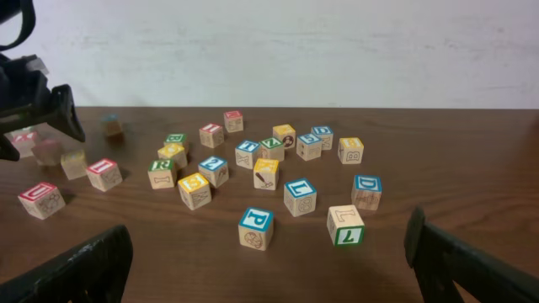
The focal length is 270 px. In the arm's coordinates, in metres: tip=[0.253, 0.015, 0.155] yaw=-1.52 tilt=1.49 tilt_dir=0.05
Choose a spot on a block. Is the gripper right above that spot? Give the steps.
Block: pixel (255, 226)
Spot straight below the gripper: below the picture
Error right in the picture ~ -0.018 m
Error up in the picture ~ 0.141 m
Picture right, in the arm's axes = (cos(yaw), sin(yaw)) = (cos(-1.52), sin(-1.52)) = (0.051, -0.999)
Picture up, in the arm's axes = (-sin(yaw), cos(yaw)) = (0.999, 0.051)
Move = error right * picture right + error up * picture up = -0.018 * (0.051, -0.999) + 0.141 * (0.999, 0.051) = (0.140, 0.025) m
New position = tip + move = (0.253, 0.015) + (0.140, 0.025) = (0.393, 0.040) m
Distance to move = sqrt(0.140**2 + 0.025**2) = 0.142 m
Lined up (within 0.02 m)? 0.142 >= 0.02, so no
